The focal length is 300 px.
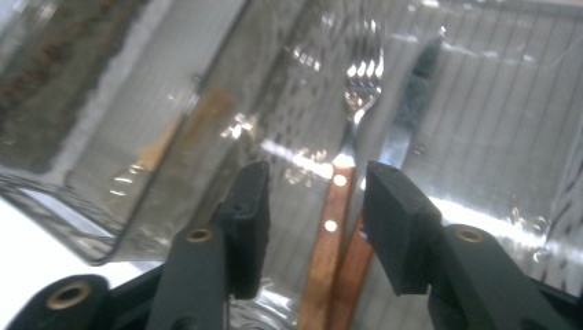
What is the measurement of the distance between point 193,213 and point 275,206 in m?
0.052

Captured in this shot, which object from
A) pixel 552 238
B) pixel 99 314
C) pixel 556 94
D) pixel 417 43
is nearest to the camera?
pixel 99 314

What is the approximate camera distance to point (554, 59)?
0.185 meters

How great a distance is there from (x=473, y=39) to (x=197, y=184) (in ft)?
0.674

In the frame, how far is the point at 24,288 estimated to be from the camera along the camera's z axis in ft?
0.769

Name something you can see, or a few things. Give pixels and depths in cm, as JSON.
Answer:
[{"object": "knife", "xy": [404, 103], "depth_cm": 19.6}, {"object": "fork", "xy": [344, 171], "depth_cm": 18.5}]

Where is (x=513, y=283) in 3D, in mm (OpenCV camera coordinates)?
(39, 21, 52)

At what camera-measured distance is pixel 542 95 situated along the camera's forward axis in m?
0.180

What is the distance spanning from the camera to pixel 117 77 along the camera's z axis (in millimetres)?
269

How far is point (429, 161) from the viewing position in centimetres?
18.4

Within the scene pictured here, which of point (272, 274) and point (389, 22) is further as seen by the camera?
point (389, 22)

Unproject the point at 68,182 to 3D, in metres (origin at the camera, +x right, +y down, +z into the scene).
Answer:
(-0.191, 0.015, 0.254)

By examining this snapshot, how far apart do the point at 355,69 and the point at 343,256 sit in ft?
0.426

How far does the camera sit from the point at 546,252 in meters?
0.152

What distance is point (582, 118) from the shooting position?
170 millimetres

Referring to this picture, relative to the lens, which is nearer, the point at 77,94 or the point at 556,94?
the point at 556,94

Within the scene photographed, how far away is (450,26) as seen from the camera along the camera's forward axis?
0.683 feet

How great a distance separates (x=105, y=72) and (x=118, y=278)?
17.7cm
